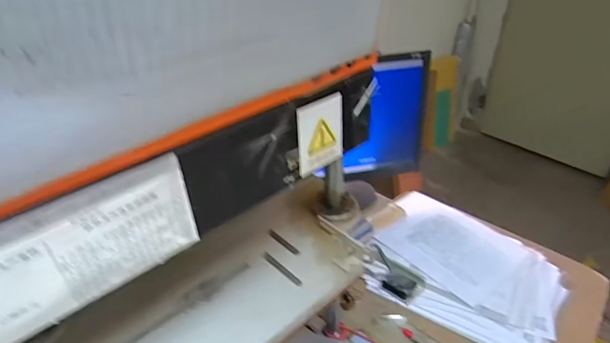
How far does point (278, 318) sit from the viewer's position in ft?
1.275

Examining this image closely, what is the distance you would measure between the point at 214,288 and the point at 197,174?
0.196m

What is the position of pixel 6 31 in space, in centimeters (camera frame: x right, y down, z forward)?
(-10.9, -5.1, 14.4)

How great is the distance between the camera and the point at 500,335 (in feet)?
2.269

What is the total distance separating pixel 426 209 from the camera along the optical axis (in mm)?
968

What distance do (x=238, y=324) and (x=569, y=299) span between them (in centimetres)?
68.5

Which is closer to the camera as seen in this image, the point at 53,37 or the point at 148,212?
the point at 53,37

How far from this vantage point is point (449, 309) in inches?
28.94

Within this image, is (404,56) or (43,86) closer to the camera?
(43,86)

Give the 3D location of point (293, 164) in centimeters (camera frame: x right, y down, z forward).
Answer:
(-0.9, -0.6, 33.2)

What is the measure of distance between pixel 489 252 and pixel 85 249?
802 mm

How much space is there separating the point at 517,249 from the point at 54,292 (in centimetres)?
87.6

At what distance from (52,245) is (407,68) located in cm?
82.8

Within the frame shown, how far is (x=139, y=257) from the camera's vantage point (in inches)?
10.15

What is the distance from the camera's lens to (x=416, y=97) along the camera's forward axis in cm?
91.1

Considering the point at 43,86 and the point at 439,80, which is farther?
the point at 439,80

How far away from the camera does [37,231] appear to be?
0.208 meters

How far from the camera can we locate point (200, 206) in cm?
27.9

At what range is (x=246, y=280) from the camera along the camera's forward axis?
42.9cm

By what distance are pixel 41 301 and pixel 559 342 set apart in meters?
0.795

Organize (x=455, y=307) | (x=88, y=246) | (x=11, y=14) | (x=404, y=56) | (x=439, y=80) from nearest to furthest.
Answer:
1. (x=11, y=14)
2. (x=88, y=246)
3. (x=455, y=307)
4. (x=404, y=56)
5. (x=439, y=80)

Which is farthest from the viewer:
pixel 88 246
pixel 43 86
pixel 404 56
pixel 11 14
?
pixel 404 56

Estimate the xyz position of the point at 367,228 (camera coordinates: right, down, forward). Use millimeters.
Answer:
(142, 129, 890)
